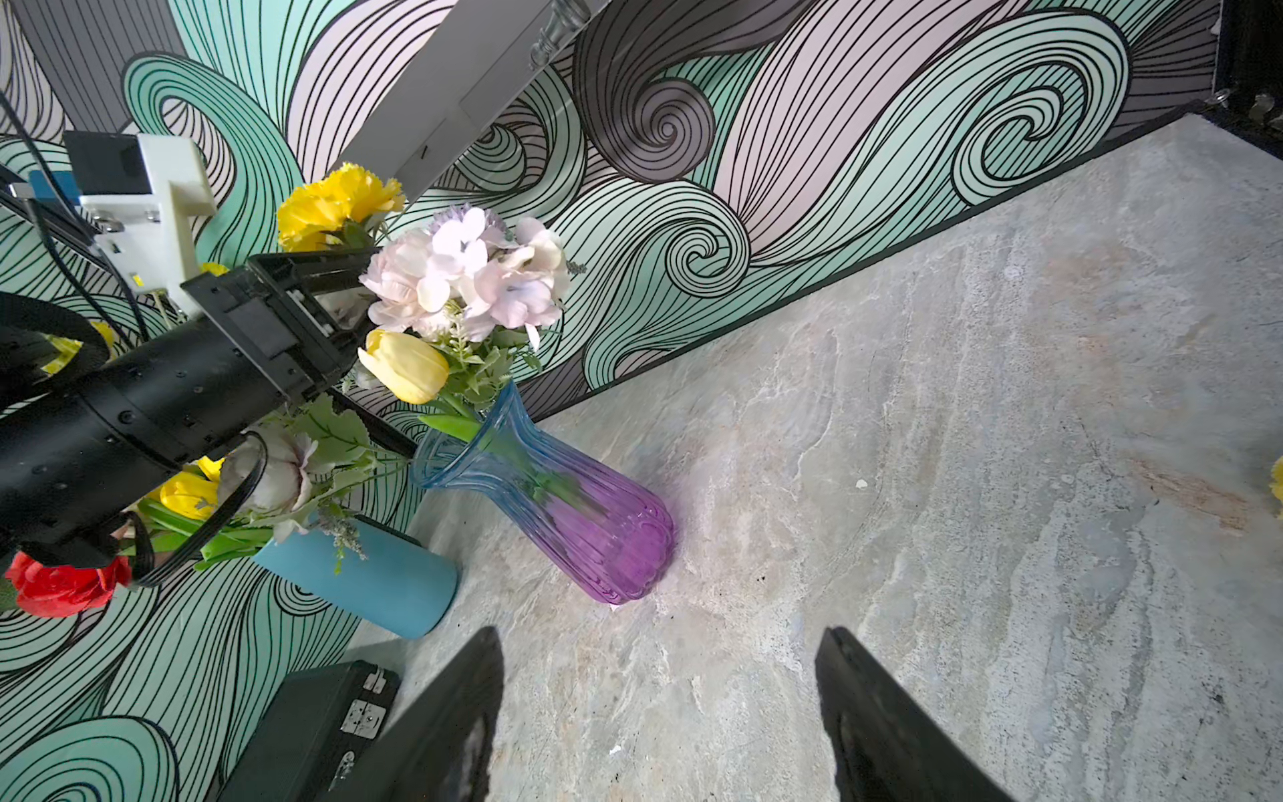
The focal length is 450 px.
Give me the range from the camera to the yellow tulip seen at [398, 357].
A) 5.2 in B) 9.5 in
B
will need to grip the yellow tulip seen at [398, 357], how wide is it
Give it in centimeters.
3.0 cm
